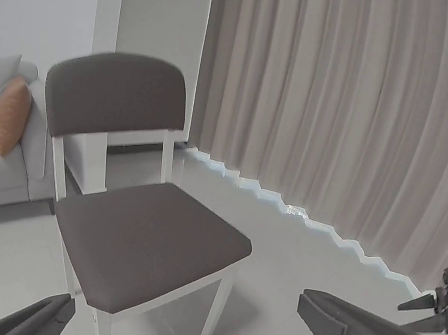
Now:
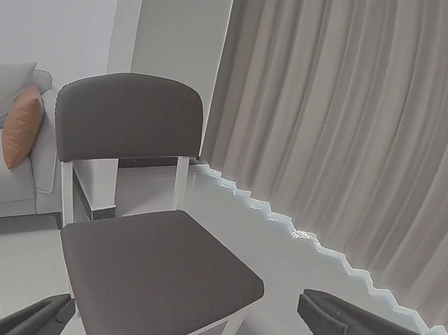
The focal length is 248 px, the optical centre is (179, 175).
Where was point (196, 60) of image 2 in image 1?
[180, 46]
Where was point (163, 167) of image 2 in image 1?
[151, 152]
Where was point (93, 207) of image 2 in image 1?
[84, 192]
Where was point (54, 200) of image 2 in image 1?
[46, 185]
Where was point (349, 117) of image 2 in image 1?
[330, 93]
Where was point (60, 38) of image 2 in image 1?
[44, 30]
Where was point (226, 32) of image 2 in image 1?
[208, 17]
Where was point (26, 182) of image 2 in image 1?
[18, 169]
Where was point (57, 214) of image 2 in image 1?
[50, 199]
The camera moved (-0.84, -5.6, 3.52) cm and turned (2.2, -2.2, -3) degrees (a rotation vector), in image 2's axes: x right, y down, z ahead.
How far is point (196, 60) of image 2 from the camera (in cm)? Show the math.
Same point in image 1: (180, 46)
Lens distortion: too large to triangulate
Depth by eye ≈ 204.4 cm
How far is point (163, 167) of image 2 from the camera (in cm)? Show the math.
Same point in image 1: (151, 152)
Lens distortion: small
Corrected for the turn = (151, 152) rotated by (-2.2, 2.2, 3) degrees = (162, 160)
Shift in y = 160 - 167 = -7 px, too small to triangulate
Depth by eye ≈ 231.0 cm
